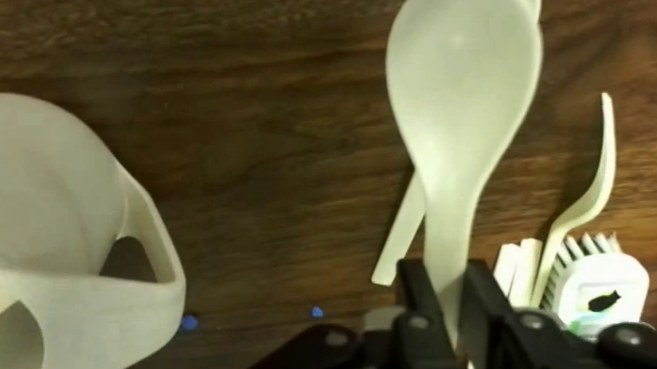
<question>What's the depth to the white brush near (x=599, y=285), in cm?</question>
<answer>Roughly 25.2 centimeters.</answer>
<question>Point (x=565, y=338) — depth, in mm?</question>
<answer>Roughly 120 millimeters.</answer>
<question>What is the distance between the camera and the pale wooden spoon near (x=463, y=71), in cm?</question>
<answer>Roughly 14.7 centimeters.</answer>
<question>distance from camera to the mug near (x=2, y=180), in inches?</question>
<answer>Roughly 6.8 inches.</answer>
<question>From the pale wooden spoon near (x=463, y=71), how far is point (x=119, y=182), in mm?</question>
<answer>Roughly 148 millimeters.</answer>
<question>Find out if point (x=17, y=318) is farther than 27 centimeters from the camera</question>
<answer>No.</answer>
